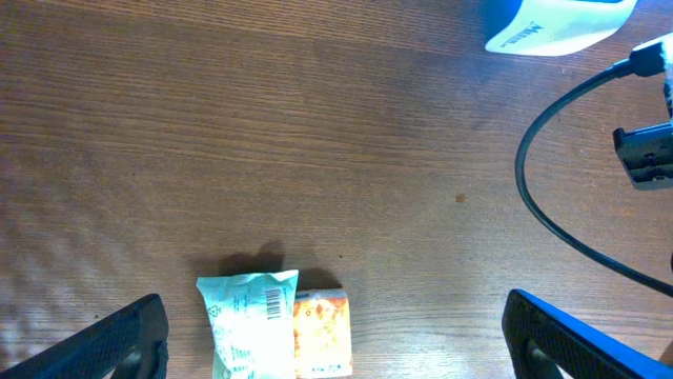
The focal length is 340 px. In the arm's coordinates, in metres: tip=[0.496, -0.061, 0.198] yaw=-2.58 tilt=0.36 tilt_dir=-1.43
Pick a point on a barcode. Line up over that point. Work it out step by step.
Barcode: pixel (274, 291)
Where the gripper would land: (301, 197)
Offset right in the picture ≈ -0.023 m
Offset up in the picture ≈ -0.072 m
Picture right, in the arm's axes = (cos(yaw), sin(yaw)) = (cos(-2.58), sin(-2.58)) = (-0.846, -0.533)
Picture up, in the arm's axes = (-sin(yaw), cos(yaw)) = (0.533, -0.846)
Move = offset right × picture right + offset up × picture up = -0.023 × (-0.846, -0.533) + (-0.072) × (0.533, -0.846) = (-0.019, 0.073) m
Goal = tip + move = (0.496, -0.061) + (-0.019, 0.073) = (0.477, 0.012) m
Length of the move = √((-0.019)² + 0.073²) = 0.075 m
Lined up before moving (within 0.02 m)? 0.075 ≥ 0.02, so no
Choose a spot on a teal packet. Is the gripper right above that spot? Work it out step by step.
Teal packet: pixel (248, 299)
Where the gripper would land: (301, 197)
Offset right in the picture ≈ -0.043 m
Offset up in the picture ≈ -0.077 m
Picture right, in the arm's axes = (cos(yaw), sin(yaw)) = (cos(-2.58), sin(-2.58)) = (-0.846, -0.533)
Picture up, in the arm's axes = (-sin(yaw), cos(yaw)) = (0.533, -0.846)
Move = offset right × picture right + offset up × picture up = -0.043 × (-0.846, -0.533) + (-0.077) × (0.533, -0.846) = (-0.005, 0.088) m
Goal = tip + move = (0.496, -0.061) + (-0.005, 0.088) = (0.491, 0.027) m
Length of the move = √((-0.005)² + 0.088²) = 0.088 m
Lined up (within 0.02 m)? 0.088 ≥ 0.02, so no
